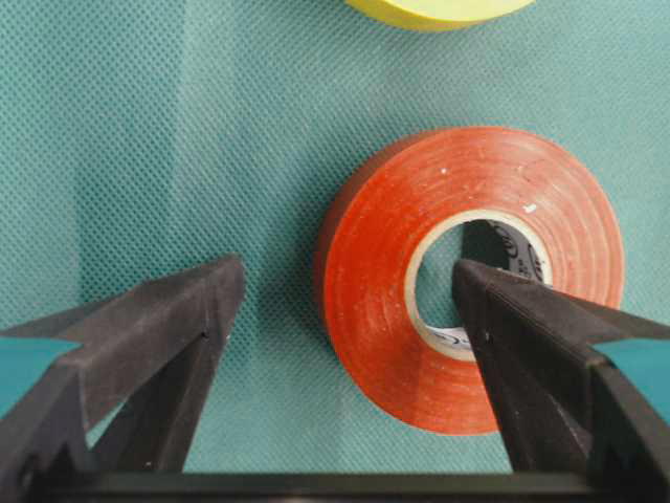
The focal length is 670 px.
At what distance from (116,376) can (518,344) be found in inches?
2.80

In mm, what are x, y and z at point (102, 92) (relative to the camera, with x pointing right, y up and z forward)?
(-51, 35, 152)

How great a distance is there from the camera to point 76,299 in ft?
0.519

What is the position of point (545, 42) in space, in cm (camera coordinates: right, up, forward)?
(5.7, 5.2, 17.1)

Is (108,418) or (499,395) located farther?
(108,418)

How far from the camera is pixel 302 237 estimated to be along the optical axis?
0.167m

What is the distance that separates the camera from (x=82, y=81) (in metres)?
0.150

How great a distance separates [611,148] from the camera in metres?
0.179

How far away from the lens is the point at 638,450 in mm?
83

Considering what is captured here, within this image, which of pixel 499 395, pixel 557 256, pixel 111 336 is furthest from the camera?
pixel 557 256

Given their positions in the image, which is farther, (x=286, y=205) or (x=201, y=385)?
(x=286, y=205)

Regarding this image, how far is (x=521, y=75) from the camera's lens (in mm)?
171

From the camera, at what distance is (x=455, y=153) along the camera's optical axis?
15.1cm

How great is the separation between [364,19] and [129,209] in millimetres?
72

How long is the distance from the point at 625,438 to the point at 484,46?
11.1 cm

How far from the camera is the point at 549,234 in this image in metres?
0.159

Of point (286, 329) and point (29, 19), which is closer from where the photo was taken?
point (29, 19)

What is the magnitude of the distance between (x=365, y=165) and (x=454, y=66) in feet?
0.113

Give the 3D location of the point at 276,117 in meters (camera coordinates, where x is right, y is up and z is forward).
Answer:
(-0.011, 0.031, 0.161)

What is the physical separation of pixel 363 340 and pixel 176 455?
1.93 inches

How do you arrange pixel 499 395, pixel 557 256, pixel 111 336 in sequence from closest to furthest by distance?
pixel 111 336
pixel 499 395
pixel 557 256

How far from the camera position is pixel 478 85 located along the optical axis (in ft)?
0.555
